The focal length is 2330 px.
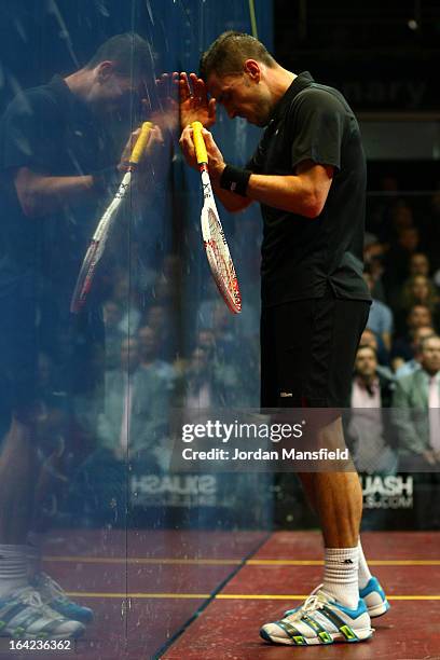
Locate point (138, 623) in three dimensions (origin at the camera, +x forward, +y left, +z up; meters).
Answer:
(4.42, 0.15, -0.56)

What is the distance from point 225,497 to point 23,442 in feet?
15.7

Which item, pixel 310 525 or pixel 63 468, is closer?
pixel 63 468

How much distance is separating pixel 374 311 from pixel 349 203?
20.3ft

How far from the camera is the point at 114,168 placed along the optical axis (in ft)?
13.0

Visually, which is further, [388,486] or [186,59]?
[388,486]

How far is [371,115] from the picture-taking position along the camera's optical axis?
13.6 meters

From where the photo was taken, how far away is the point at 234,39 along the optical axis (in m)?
5.38

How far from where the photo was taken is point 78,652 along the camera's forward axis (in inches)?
140

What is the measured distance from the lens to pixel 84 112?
11.8 feet

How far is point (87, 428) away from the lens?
369 cm

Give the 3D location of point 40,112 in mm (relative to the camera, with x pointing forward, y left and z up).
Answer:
(3251, 250, 303)

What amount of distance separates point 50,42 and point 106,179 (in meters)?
0.60

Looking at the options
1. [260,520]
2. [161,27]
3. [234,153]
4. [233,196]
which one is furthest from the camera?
[260,520]

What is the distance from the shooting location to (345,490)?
5.20 metres

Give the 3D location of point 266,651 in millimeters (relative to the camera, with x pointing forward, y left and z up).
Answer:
(4918, -99, -679)

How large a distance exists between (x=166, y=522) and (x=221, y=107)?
2133 mm

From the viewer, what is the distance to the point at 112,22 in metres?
3.85

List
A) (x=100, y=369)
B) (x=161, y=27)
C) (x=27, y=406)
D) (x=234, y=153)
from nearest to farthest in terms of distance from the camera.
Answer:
(x=27, y=406) < (x=100, y=369) < (x=161, y=27) < (x=234, y=153)

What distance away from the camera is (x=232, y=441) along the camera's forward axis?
4918mm

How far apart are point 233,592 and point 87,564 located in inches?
118

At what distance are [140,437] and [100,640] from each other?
771mm

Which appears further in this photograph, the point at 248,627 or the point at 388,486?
the point at 388,486
